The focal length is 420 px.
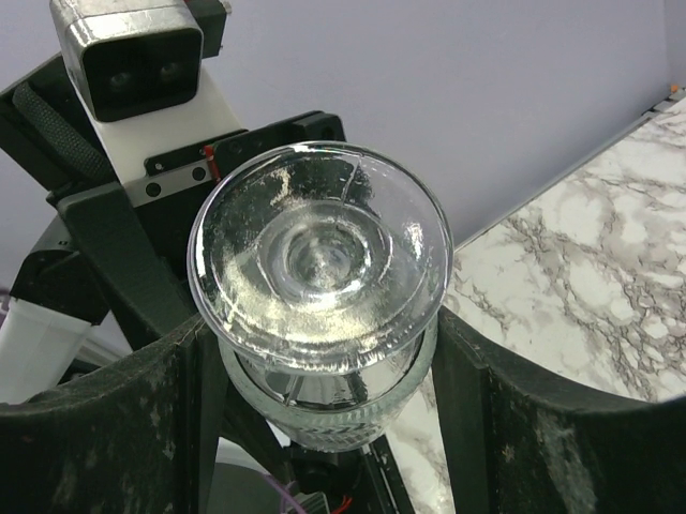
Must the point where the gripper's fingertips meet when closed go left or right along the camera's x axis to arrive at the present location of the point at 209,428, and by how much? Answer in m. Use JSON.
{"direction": "left", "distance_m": 0.031}

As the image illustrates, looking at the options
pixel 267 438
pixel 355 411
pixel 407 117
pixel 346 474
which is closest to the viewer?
pixel 355 411

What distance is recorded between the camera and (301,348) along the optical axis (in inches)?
3.34

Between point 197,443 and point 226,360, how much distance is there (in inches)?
0.97

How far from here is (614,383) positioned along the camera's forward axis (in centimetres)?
47.7

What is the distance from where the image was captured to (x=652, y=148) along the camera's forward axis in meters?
0.649

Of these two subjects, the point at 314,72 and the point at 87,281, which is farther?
the point at 314,72

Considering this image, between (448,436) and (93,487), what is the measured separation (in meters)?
0.081

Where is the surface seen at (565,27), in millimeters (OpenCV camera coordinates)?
(327, -348, 620)

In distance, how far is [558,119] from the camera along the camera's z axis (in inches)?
27.72

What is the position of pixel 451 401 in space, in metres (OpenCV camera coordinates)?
(0.026, 0.035, 0.105)

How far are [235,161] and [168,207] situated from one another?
3.4 cm

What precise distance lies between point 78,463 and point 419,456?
554 millimetres

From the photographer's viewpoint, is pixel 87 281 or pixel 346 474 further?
pixel 346 474

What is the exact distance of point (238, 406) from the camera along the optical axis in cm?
14.4

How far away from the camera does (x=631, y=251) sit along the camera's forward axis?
564 mm

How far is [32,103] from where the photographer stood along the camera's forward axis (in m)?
0.192

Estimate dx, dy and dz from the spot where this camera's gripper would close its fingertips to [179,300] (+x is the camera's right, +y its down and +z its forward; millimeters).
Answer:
(-55, -5, 3)

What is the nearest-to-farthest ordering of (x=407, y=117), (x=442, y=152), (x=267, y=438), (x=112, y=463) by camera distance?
(x=112, y=463) < (x=267, y=438) < (x=407, y=117) < (x=442, y=152)

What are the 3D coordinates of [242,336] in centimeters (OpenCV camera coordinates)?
(-2.1, 1.6, 8.5)

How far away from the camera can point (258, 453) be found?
146 millimetres

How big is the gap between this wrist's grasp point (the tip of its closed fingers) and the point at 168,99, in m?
0.111

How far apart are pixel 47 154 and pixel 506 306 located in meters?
0.572

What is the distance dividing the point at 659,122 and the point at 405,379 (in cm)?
79.0

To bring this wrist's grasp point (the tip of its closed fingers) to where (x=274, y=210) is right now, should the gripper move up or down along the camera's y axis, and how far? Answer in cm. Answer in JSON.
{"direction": "up", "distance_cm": 3.1}

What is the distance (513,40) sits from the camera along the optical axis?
1.997 feet

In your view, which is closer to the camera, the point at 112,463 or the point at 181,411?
the point at 112,463
